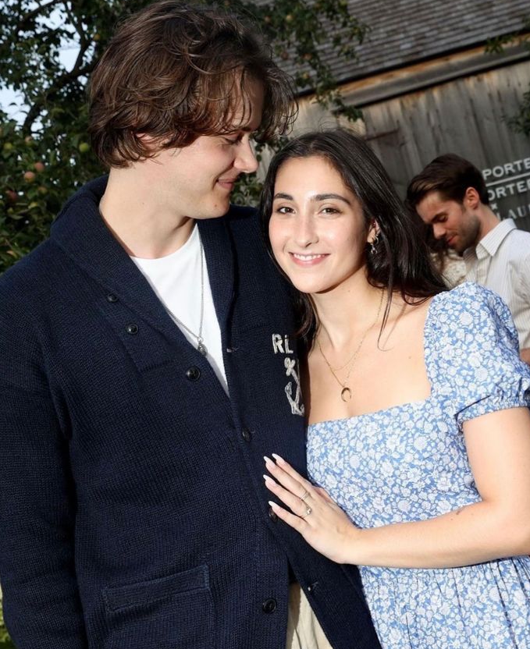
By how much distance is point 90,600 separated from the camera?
215 centimetres

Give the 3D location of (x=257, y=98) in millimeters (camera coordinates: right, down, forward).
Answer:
(-22, -636, 2467)

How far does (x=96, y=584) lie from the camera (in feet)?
7.06

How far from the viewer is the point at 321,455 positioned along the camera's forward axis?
8.09ft

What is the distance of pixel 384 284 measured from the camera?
2658mm

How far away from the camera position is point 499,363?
7.20 feet

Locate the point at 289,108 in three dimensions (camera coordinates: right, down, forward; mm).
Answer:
(78, -696, 2819)

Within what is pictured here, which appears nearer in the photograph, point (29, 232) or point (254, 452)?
point (254, 452)

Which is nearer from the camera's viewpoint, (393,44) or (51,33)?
(51,33)

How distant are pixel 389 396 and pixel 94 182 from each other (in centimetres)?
105

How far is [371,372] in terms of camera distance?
2516 millimetres

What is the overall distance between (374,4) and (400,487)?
972 cm

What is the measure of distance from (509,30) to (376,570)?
880cm

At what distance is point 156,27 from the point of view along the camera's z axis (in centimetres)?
239

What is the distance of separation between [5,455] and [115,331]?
0.40 metres

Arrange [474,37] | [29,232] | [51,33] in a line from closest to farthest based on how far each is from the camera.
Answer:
[29,232], [51,33], [474,37]

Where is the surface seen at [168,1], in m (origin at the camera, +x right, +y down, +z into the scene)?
(-0.28, -0.93, 2.51)

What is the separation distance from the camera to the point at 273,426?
237 centimetres

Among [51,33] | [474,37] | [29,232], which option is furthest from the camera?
[474,37]

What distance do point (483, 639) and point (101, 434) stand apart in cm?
111

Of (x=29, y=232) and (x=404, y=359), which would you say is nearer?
(x=404, y=359)

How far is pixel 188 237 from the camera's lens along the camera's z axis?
2.53m

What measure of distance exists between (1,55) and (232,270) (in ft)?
8.38
